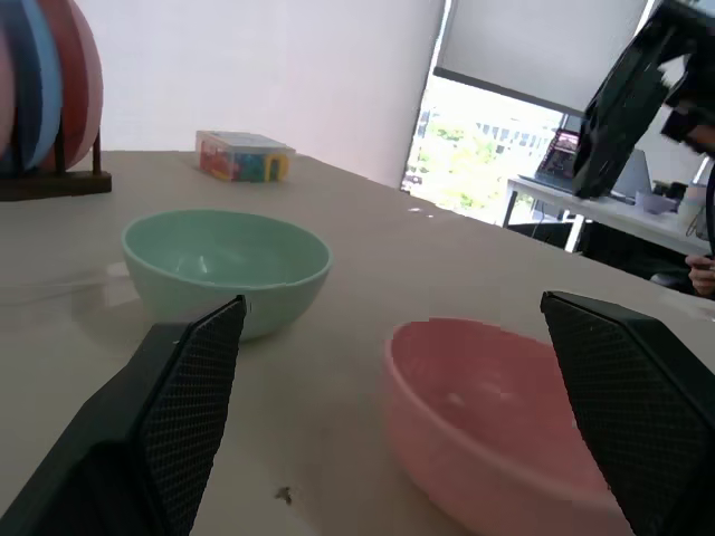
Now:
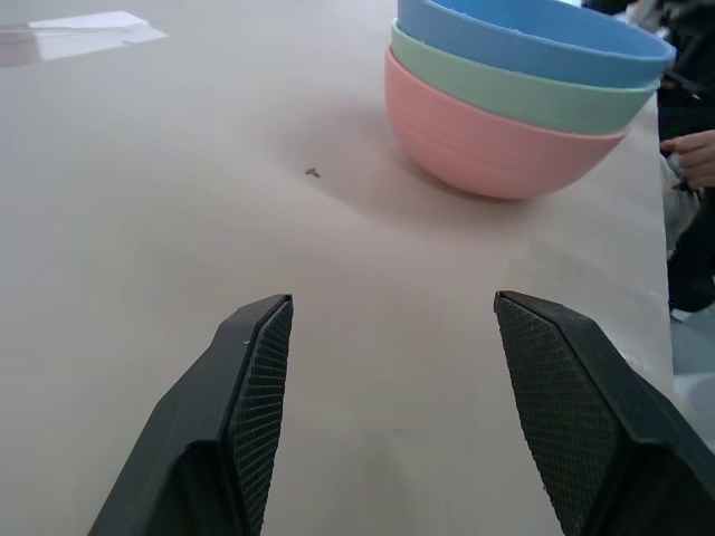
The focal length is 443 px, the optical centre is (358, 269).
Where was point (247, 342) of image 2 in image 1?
on the gripper
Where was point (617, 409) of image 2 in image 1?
on the gripper
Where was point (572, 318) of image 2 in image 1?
on the gripper
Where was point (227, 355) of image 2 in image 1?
on the gripper
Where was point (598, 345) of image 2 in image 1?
on the gripper
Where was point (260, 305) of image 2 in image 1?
on the gripper
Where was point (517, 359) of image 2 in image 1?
on the gripper
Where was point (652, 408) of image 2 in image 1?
on the gripper
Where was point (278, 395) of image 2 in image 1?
on the gripper
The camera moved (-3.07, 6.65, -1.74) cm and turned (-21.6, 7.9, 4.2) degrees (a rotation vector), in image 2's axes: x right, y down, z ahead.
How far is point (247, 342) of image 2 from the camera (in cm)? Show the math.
Match in image 1: it moves with the camera, so can't triangulate
Estimated depth ~ 7.4 cm
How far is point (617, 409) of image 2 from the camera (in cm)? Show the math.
Match in image 1: it moves with the camera, so can't triangulate
Estimated depth ~ 6.0 cm
